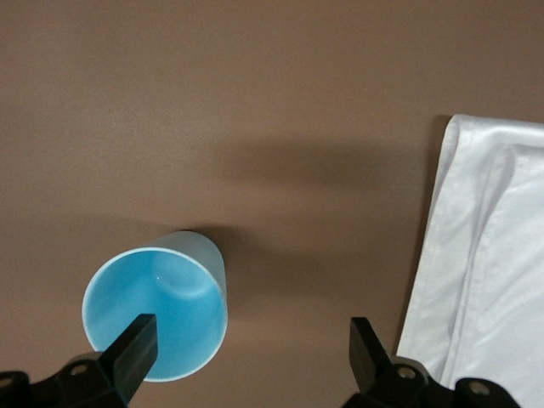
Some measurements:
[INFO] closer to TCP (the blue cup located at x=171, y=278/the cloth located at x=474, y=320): The blue cup.
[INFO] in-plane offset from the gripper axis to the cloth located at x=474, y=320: 17.7 cm to the right / 4.2 cm down.
